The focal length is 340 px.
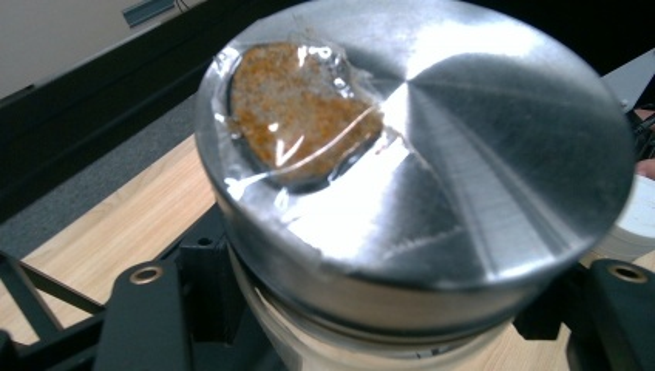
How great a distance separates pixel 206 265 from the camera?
0.07 meters

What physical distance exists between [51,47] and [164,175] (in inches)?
43.01

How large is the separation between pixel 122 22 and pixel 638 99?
151.3cm

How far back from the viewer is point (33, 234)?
1.14 meters

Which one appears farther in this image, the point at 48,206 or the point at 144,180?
the point at 48,206

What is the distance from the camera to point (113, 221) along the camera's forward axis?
41.1cm

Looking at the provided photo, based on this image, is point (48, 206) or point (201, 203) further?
point (48, 206)

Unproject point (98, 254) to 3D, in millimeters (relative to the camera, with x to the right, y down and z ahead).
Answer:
(-266, 79, 385)

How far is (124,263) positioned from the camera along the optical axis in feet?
1.23

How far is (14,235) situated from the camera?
114.2cm

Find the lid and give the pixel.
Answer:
(464, 155)

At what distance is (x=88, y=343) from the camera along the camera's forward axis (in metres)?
0.07

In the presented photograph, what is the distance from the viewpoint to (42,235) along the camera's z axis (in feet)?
3.71

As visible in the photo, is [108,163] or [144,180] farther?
[108,163]

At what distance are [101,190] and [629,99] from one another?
1480 millimetres

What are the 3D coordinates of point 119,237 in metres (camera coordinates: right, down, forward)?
(-0.247, 0.061, 0.396)

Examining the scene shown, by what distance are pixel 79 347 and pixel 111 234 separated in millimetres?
396

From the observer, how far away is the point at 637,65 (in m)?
0.43
